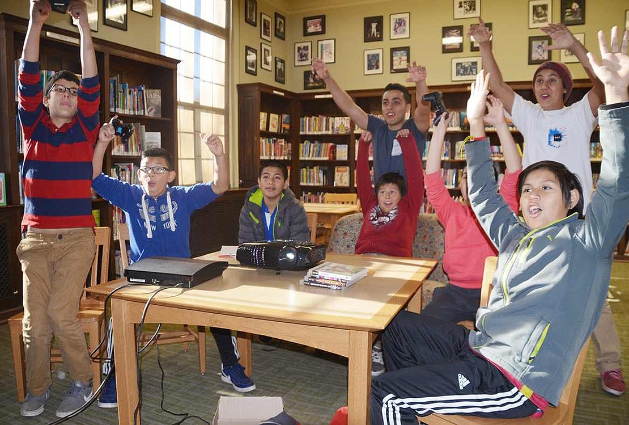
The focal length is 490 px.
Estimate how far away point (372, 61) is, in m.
7.09
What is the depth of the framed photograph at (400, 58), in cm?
692.2
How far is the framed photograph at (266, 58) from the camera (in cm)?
704.7
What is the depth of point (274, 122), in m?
6.89
